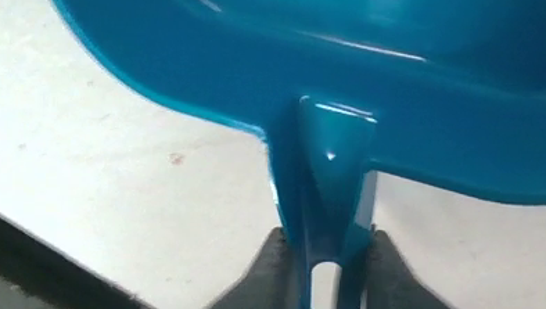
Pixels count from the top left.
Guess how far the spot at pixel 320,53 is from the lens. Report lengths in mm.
134 mm.
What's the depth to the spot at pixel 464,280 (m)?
0.201 m.
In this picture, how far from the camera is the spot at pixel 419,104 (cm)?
12.9 cm.
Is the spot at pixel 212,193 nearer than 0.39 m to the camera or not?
Yes.
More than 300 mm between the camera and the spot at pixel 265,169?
No.
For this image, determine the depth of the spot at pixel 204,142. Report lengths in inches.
6.7 in.
